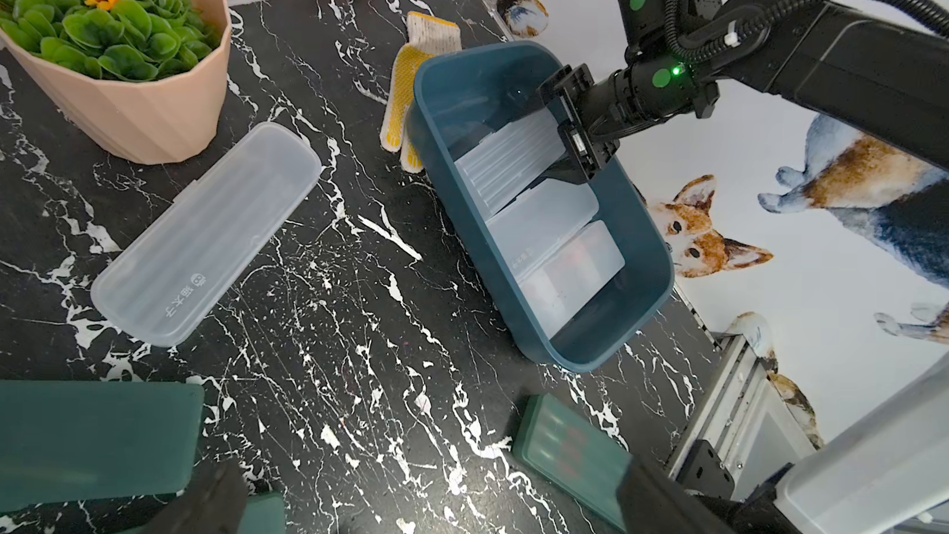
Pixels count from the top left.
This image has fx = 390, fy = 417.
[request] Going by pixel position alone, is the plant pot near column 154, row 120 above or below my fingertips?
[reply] Above.
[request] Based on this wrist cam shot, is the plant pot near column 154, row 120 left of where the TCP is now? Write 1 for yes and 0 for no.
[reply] 1
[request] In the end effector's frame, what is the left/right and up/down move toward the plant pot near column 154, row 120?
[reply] Left: 20.4 centimeters and up: 4.5 centimeters.
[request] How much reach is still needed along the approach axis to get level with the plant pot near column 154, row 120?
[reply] Approximately 23.0 centimeters.
